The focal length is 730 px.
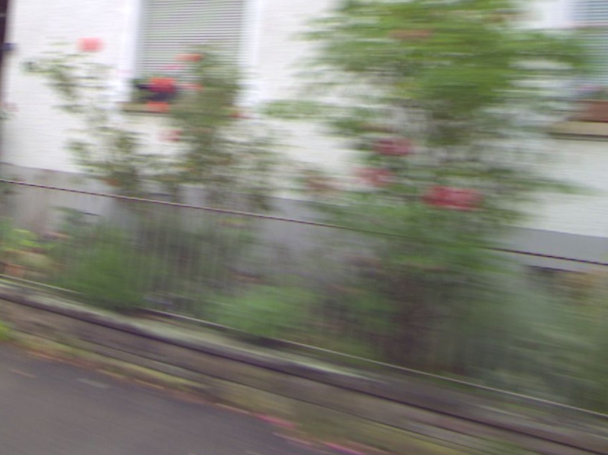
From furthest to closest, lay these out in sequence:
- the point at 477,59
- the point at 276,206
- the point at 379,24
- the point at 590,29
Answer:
the point at 276,206, the point at 379,24, the point at 477,59, the point at 590,29

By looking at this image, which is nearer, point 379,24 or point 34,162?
point 379,24

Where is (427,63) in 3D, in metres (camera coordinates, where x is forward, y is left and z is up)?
(3.95, -0.63, 0.83)

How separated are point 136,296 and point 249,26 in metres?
3.79

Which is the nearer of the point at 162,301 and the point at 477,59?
the point at 477,59

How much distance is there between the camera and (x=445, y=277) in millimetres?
3912

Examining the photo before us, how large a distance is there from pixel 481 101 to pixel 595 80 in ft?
1.58

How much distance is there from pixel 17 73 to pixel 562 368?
720 centimetres

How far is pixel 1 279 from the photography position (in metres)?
5.46

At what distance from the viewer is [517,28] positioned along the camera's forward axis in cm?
359

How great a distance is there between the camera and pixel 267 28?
745cm

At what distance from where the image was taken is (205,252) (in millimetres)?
5288

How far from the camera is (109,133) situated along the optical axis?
673 cm

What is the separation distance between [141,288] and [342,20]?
215cm

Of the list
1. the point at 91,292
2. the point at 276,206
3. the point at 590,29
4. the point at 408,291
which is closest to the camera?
the point at 590,29

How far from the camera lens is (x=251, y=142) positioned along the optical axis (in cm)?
634

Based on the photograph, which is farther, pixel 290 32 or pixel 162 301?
pixel 290 32

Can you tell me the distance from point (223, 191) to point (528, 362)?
100 inches

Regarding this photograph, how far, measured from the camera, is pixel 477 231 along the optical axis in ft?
12.9

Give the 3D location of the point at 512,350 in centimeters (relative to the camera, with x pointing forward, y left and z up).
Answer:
(407, -105, -61)

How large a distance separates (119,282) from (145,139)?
11.6 feet

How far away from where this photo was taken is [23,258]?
557cm

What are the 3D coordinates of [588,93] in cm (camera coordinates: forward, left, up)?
(365, -129, 61)
